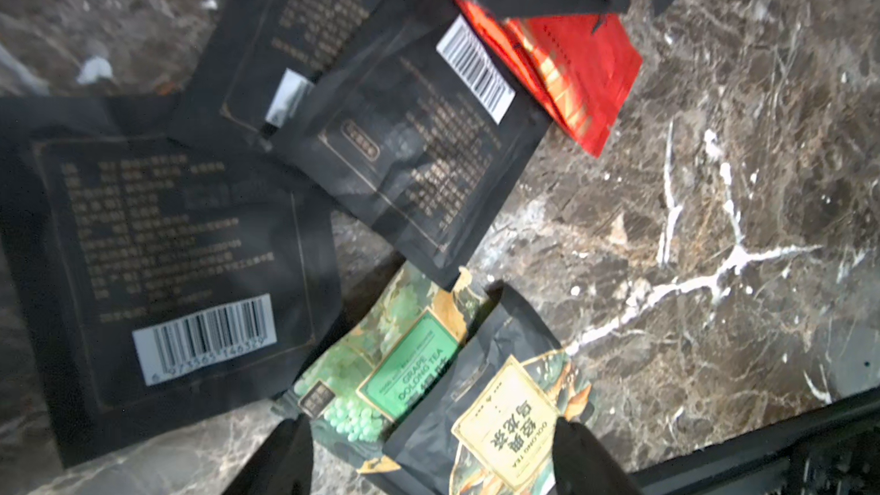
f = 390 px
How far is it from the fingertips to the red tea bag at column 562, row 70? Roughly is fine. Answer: 12 cm
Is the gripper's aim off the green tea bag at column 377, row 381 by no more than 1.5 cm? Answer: no
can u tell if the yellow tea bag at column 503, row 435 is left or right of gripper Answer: right
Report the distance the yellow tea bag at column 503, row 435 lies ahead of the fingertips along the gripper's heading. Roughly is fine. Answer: 4 cm
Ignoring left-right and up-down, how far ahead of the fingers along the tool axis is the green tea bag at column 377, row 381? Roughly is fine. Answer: 4 cm
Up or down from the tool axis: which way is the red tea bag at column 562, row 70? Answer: up
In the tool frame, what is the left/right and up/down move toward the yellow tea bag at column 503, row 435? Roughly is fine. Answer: 3 cm to the right and 6 cm down
